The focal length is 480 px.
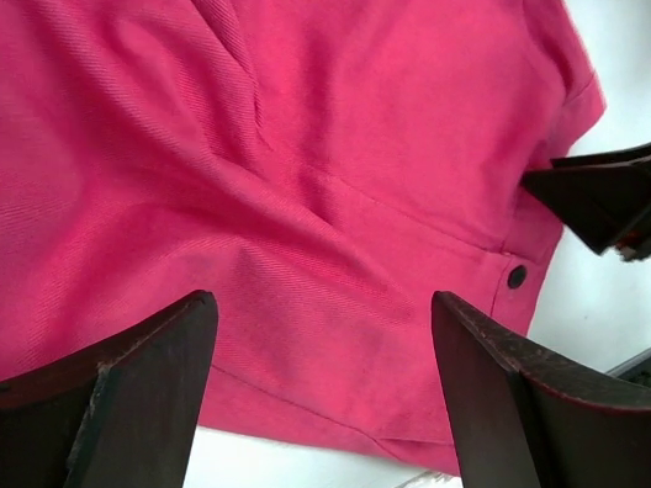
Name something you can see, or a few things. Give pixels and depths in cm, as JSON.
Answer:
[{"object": "dark button", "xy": [517, 275], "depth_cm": 39.3}]

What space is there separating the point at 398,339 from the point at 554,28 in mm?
271

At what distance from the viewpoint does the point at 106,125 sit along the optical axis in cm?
21.2

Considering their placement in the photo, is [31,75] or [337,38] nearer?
[31,75]

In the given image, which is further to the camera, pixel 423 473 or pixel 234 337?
pixel 423 473

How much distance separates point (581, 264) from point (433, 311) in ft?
1.219

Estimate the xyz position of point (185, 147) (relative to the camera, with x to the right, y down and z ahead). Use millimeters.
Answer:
(-65, -45, 227)

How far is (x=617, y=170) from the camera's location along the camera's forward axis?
32.3 cm

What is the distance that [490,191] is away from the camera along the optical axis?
365 mm

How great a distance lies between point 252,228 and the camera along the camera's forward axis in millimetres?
253

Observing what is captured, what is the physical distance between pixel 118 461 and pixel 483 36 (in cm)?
33.9

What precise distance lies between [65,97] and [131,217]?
0.058 m

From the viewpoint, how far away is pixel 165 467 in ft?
0.349

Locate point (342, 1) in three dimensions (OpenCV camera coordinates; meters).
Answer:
(0.009, -0.137, 0.272)

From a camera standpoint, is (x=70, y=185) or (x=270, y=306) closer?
(x=70, y=185)

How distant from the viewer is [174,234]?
0.235m

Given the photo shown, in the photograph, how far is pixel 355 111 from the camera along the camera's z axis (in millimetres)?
288

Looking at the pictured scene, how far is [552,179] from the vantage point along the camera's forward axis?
0.357m
